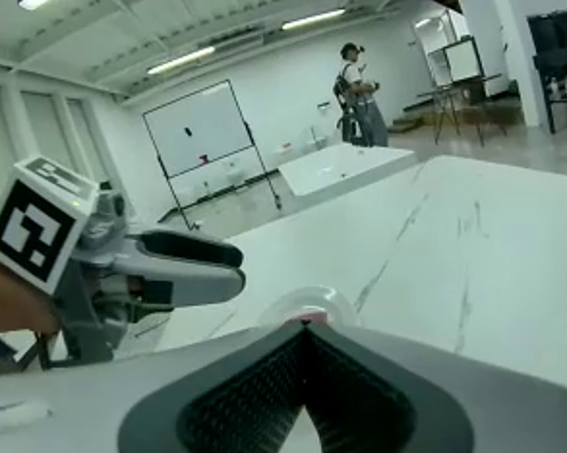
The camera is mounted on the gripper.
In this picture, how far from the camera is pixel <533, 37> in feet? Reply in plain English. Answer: Along the camera's viewing axis, pixel <533, 37> is 8.2 feet out.
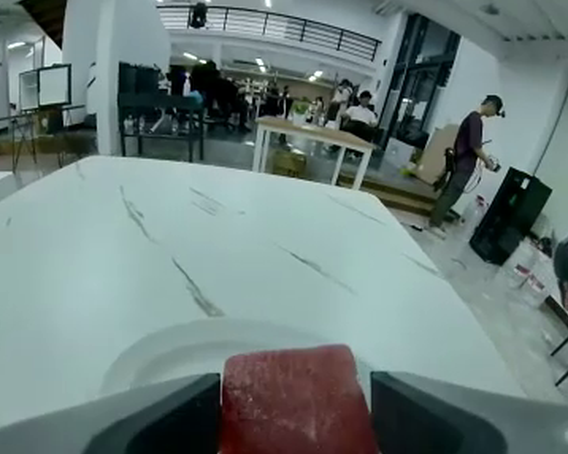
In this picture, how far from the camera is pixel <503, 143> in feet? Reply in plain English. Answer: Along the camera's viewing axis, pixel <503, 143> is 8.9 feet out.
